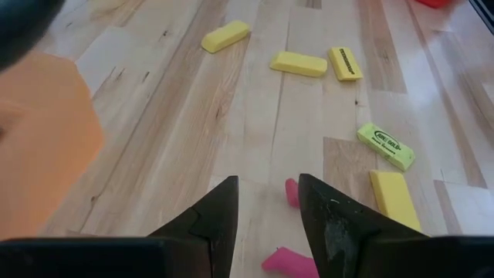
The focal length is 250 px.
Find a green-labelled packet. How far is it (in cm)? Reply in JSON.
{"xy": [385, 145], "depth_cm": 21.2}
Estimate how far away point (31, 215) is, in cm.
16.0
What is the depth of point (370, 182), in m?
0.199
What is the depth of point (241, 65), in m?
0.273
